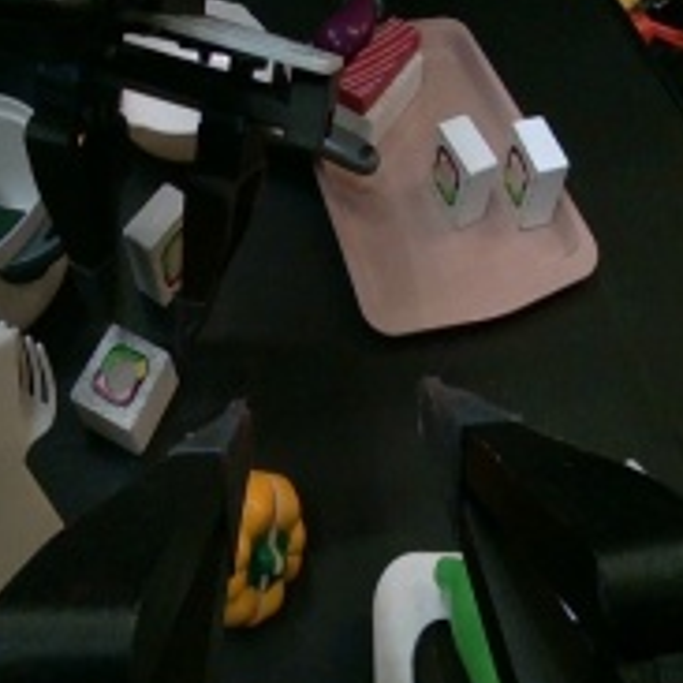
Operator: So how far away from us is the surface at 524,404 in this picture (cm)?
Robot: 35.5 centimetres.
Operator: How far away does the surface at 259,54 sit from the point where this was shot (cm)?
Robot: 18.6 centimetres.
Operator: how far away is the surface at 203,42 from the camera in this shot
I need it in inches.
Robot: 7.3 inches.
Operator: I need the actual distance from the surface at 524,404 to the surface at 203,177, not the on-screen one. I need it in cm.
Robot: 22.8 centimetres.
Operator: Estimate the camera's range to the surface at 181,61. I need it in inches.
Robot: 7.3 inches.
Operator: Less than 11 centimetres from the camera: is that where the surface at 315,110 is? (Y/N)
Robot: N.
